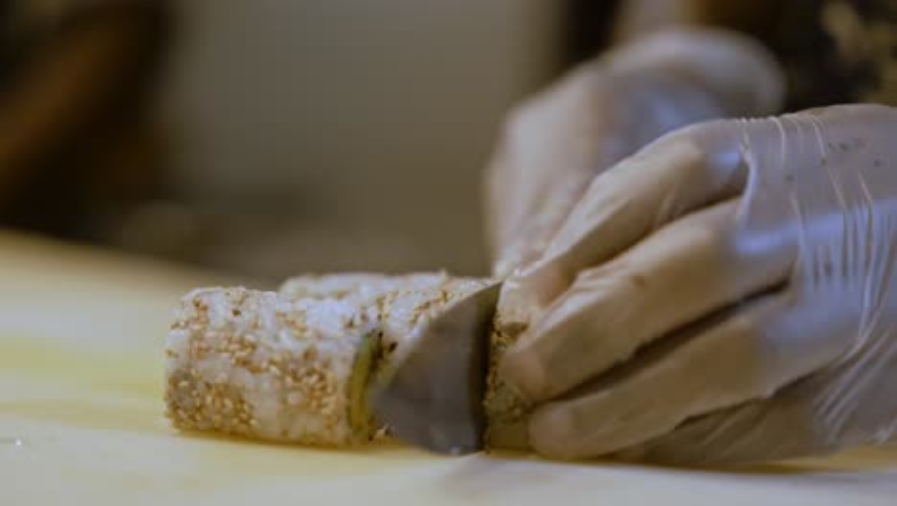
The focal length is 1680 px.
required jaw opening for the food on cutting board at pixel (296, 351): 4.1 cm
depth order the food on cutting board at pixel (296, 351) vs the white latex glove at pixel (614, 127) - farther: the white latex glove
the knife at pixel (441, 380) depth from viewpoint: 40.1 cm
